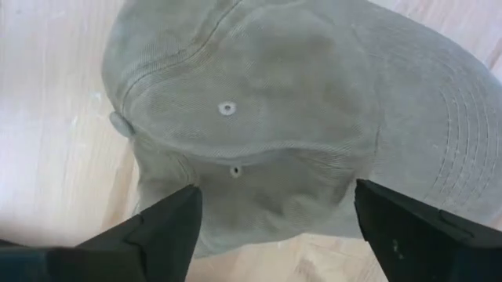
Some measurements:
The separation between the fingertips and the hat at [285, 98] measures 0.039 m.
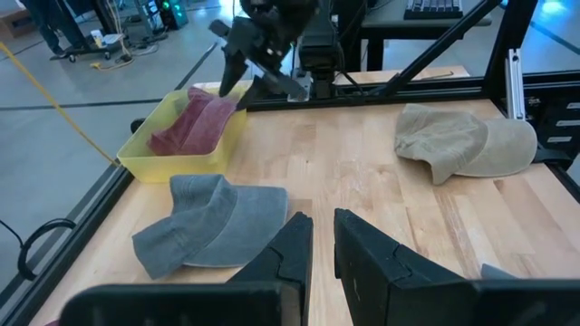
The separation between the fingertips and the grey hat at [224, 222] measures 0.309 m.
